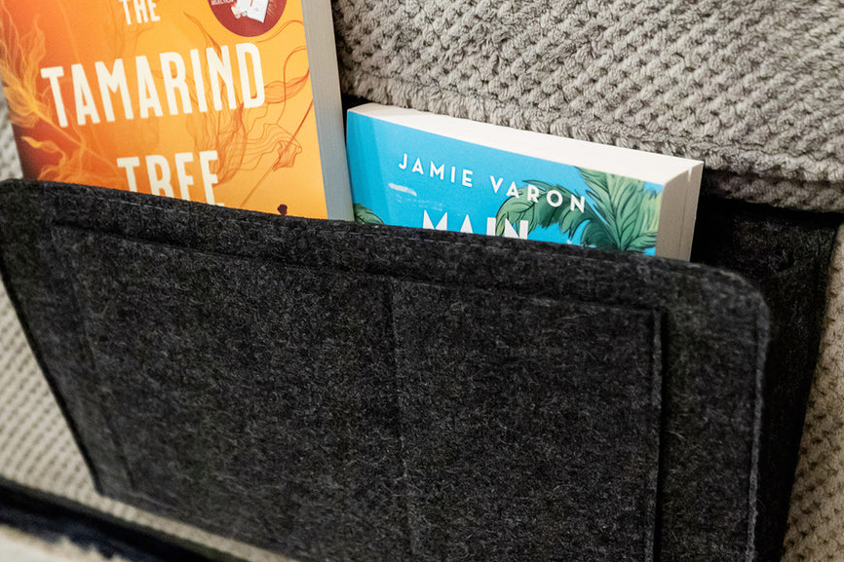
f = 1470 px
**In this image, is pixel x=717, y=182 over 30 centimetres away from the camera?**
Yes

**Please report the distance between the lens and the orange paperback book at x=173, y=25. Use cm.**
Close to 60.9 centimetres.

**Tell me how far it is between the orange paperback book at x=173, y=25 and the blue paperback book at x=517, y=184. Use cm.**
roughly 16.2 centimetres

